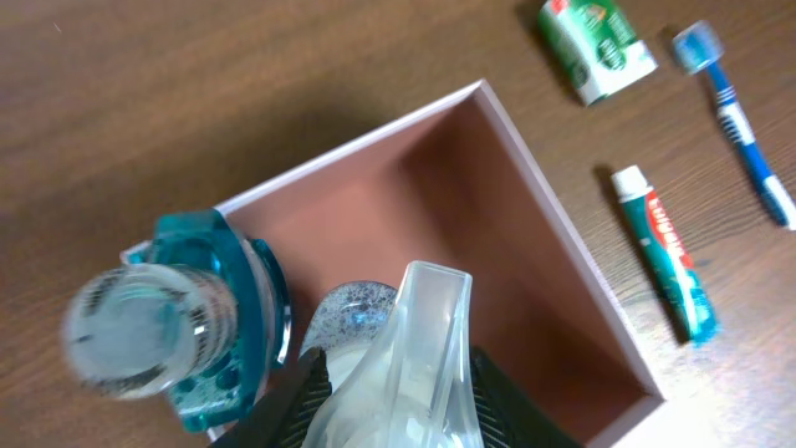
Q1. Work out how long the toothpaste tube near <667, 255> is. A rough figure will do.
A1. 14 cm

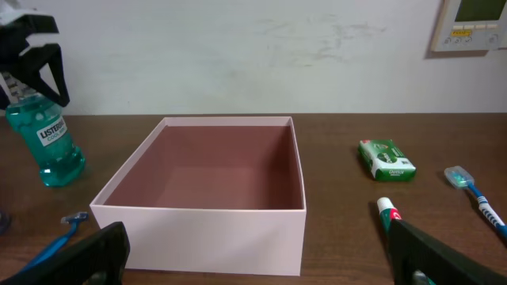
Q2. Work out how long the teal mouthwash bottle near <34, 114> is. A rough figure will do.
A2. 14 cm

